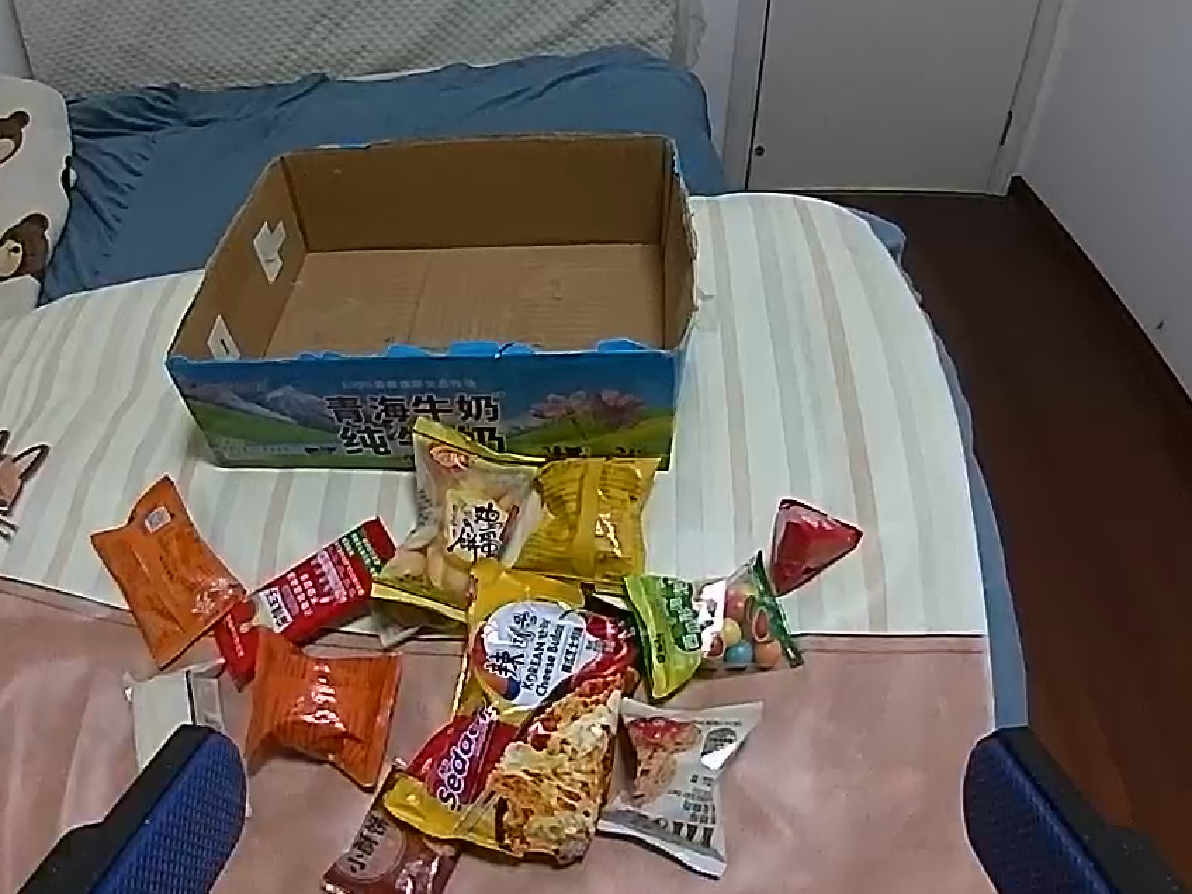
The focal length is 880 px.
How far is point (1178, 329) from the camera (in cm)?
166.1
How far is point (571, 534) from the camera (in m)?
0.534
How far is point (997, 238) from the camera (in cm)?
211.8
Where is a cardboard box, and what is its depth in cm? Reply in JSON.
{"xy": [496, 288], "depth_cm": 69.2}
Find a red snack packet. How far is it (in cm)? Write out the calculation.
Position in the image: (808, 541)
Endpoints: (785, 595), (823, 514)
Size in the image = sqrt((823 - 785)^2 + (595 - 514)^2) = 89 px
True size: about 5.8 cm
Distance = focal length * true size / size in the image = 880 * 5.8 / 89 = 57.3 cm
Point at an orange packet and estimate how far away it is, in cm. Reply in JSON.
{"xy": [176, 586], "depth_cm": 52.8}
